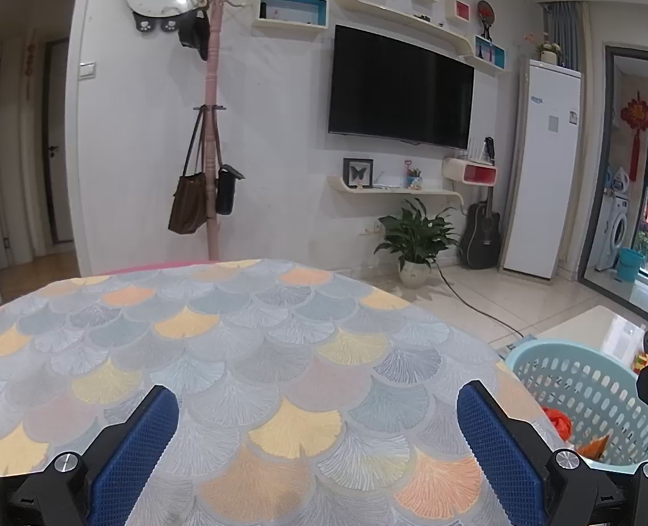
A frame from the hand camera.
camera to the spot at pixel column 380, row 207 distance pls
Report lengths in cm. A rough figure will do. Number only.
212

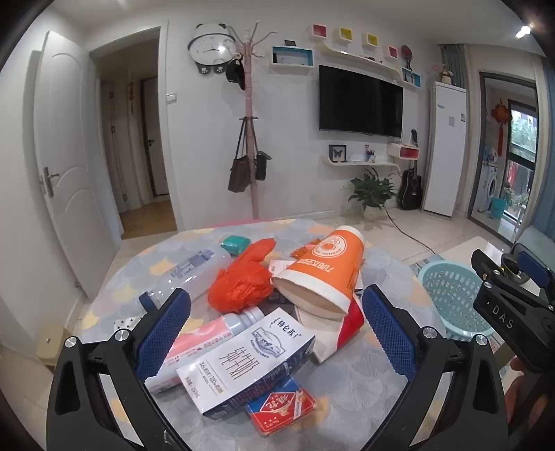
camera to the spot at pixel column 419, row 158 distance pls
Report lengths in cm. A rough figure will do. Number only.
219

